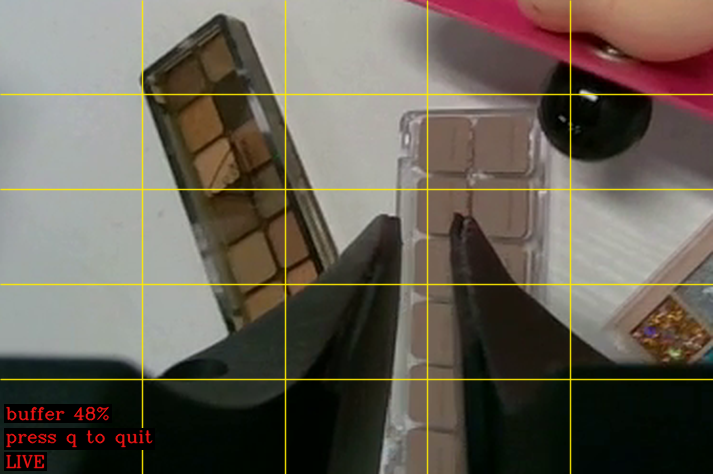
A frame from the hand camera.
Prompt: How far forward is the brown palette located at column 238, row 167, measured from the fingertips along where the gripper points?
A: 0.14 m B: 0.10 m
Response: B

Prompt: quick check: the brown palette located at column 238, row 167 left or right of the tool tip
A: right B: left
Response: B

